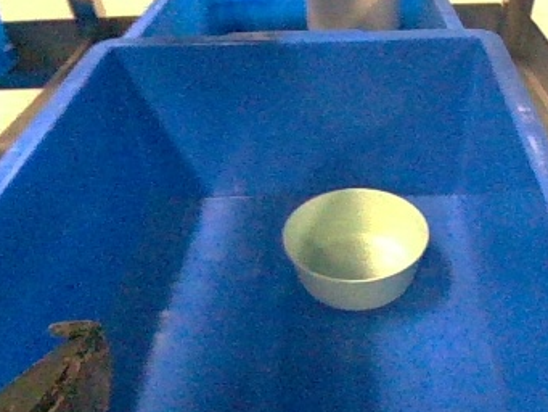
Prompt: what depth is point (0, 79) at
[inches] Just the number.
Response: 42.4

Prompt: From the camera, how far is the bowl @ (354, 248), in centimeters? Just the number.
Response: 58.7

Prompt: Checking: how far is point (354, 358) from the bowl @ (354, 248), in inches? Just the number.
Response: 4.8

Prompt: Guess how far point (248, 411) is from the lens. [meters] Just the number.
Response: 0.466

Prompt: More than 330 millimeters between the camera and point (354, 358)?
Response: Yes

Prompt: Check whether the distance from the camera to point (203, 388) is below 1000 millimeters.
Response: Yes

